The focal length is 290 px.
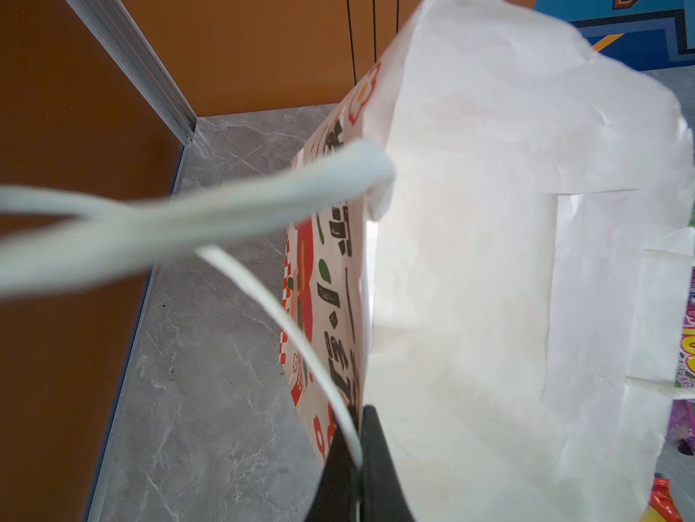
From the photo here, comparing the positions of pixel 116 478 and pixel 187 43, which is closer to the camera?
pixel 116 478

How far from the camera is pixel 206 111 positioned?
0.577 meters

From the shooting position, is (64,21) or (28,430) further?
(64,21)

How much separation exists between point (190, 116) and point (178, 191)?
0.166 meters

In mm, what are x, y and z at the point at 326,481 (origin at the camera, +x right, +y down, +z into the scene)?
(-4, 46, 66)

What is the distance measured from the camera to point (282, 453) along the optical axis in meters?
0.340

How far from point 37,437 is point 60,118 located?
1.117 feet

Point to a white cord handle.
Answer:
[265,297]

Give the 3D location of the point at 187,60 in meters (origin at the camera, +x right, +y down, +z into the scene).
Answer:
(-0.264, -0.311, 0.492)

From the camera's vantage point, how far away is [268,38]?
1.515 ft

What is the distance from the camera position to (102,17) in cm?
41.5

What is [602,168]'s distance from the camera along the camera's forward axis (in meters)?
0.146

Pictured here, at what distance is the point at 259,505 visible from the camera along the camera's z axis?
0.325 meters

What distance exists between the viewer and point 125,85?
46.7cm

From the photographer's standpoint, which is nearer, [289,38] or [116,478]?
[116,478]

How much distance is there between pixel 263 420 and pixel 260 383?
40 millimetres

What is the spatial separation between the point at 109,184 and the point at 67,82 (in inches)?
4.71

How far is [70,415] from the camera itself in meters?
0.354
